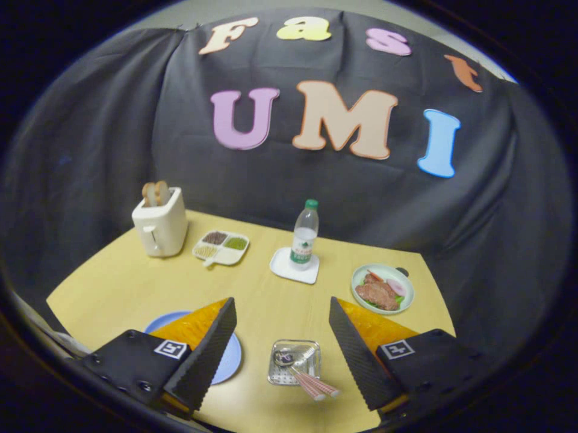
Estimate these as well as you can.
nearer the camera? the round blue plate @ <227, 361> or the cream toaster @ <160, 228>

The round blue plate

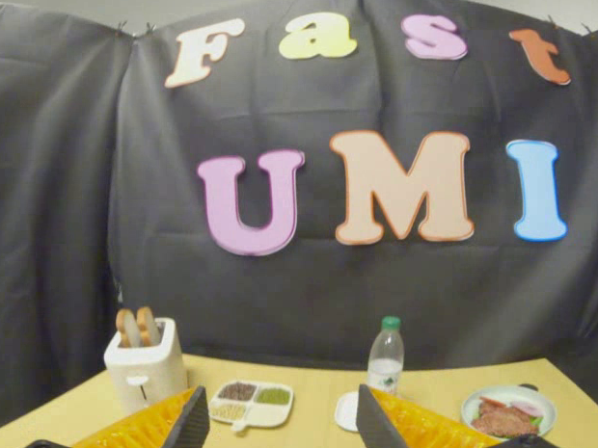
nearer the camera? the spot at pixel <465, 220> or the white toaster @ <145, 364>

The white toaster @ <145, 364>

